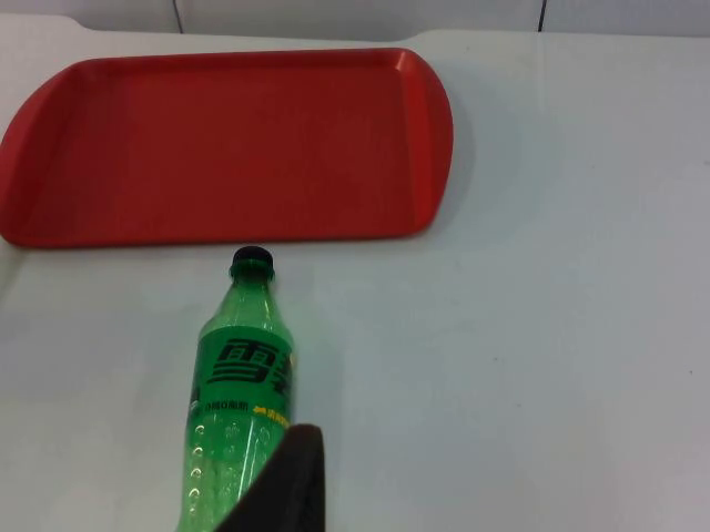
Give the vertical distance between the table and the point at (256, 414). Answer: 5.3 centimeters
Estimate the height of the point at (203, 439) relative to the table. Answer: 5.3 centimeters
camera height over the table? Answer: 38.2 centimeters
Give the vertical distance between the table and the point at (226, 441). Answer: 5.5 centimeters
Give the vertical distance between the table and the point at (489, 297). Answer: 0.0 centimeters
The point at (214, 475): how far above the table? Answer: 5.0 centimeters
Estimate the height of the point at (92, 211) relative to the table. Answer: 0.0 centimeters
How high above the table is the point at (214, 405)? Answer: 5.8 centimeters
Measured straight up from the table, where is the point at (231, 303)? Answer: 4.3 centimeters
